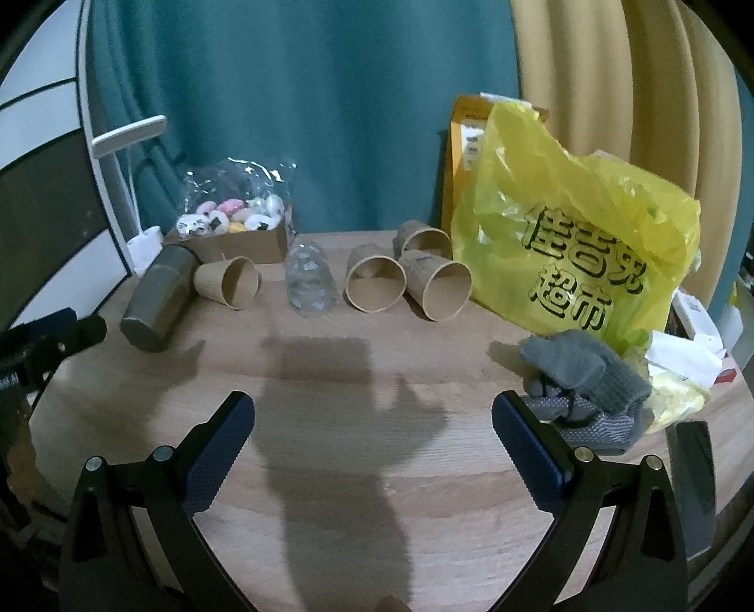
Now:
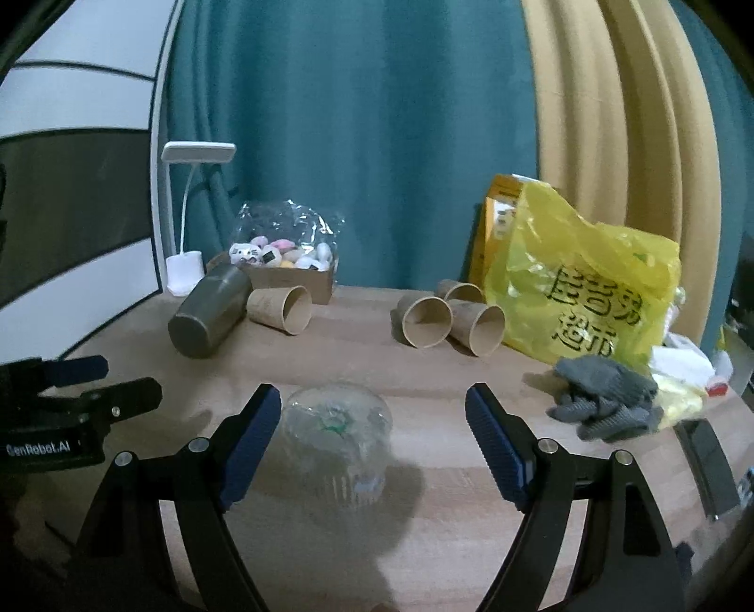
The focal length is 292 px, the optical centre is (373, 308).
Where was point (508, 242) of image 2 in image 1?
[474, 178]
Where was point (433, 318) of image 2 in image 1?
[388, 274]
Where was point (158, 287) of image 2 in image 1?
[127, 272]
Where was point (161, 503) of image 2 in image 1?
[135, 509]
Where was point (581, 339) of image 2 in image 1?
[566, 304]
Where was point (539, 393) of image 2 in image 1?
[507, 374]
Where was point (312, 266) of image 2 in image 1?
[261, 224]
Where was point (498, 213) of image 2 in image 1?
[468, 140]
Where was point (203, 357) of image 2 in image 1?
[157, 350]
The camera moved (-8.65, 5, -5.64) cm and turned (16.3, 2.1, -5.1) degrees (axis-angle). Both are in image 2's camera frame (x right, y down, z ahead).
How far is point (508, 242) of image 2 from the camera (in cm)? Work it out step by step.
Match in image 1: (474, 178)
Lens distortion: too large to triangulate
Depth ≈ 40.6 cm
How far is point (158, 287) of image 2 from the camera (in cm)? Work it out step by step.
Match in image 1: (127, 272)
Lens distortion: too large to triangulate
Depth ≈ 53.4 cm
